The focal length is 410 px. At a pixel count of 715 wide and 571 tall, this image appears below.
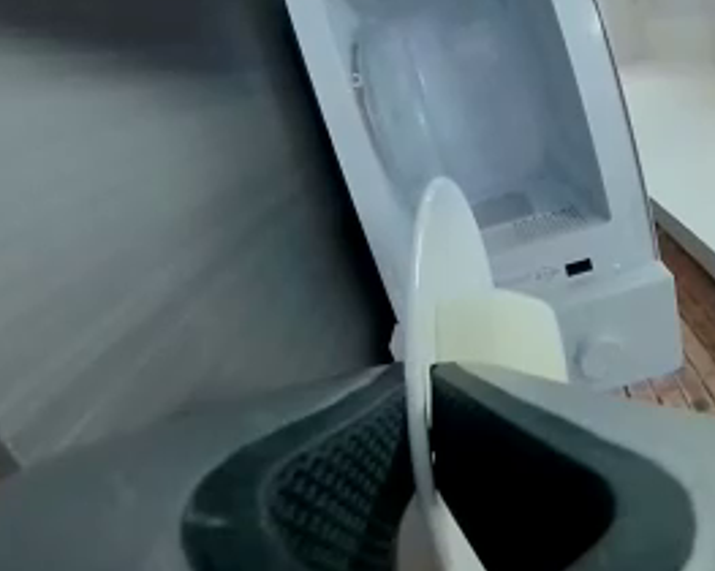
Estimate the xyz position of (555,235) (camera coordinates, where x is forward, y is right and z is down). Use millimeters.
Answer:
(320, 165, -36)

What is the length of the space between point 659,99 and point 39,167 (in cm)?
312.3

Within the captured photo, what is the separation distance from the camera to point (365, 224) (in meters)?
0.352

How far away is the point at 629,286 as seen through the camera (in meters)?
0.287

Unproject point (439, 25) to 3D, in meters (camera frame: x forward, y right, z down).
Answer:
(0.477, 0.107, -0.351)

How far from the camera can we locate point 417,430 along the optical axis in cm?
11.2

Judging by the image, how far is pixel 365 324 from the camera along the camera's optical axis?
36.6cm

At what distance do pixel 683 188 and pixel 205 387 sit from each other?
1.646 meters

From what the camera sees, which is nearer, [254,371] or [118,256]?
[118,256]

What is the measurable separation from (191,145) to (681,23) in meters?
4.404

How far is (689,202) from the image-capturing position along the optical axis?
112.5cm

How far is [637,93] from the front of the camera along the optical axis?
7.859ft

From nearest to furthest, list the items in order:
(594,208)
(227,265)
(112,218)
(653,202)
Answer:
(112,218) < (227,265) < (594,208) < (653,202)

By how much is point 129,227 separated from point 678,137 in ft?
7.392

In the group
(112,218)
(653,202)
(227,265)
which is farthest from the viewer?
(653,202)

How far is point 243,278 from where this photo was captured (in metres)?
0.231

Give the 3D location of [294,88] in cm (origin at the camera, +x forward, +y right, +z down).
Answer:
(31.8, -5.6, -16.2)

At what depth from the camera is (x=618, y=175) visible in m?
0.276

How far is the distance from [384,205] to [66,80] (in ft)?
0.825

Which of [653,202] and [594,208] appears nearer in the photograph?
[594,208]

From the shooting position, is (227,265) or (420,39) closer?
(227,265)

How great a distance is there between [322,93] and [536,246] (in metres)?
0.219

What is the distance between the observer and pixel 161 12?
0.602 feet
